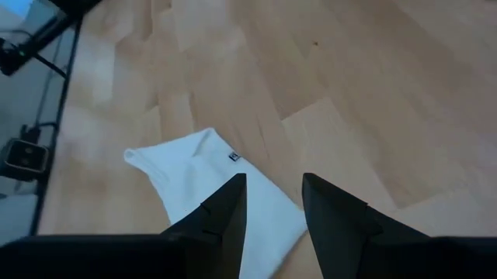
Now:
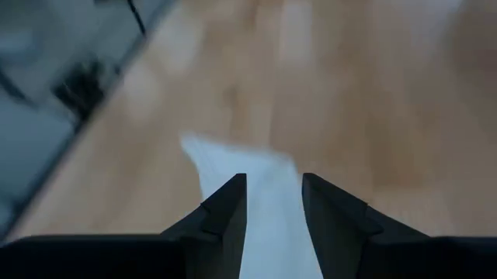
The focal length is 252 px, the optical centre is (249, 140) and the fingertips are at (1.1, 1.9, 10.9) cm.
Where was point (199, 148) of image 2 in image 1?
[140, 156]
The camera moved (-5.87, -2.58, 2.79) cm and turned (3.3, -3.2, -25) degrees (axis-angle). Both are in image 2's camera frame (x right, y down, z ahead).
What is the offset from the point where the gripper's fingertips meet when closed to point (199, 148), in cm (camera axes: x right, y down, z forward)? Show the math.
Same point in image 1: (140, 156)
Lens distortion: small
With the camera's turn undone = (140, 156) rotated by (-3.3, 3.2, 25) degrees = (156, 126)
Parallax in x = 156 - 199 = -43 px
Pixels from centre = 156 - 249 = -93 px
Depth = (focal length * move right - pixels from centre * move ahead) / parallax = (252 * (-5.87) - (-93) * 2.79) / (-43) = (-1479.24 - (-259.47)) / (-43) = -1219.77 / (-43) = 28.4 cm
Right of the camera = (x - centre x) * depth / focal length = (199 - 249) * 28.4 / 252 = -5.6 cm
Down from the camera = (y - centre y) * depth / focal length = (148 - 140) * 28.4 / 252 = 0.9 cm
Offset = (right, down, depth) - fingertips = (-5.6, 0.9, 28.4) - (1.1, 1.9, 10.9) = (-6.7, -1.0, 17.5) cm
Between the fingers? no
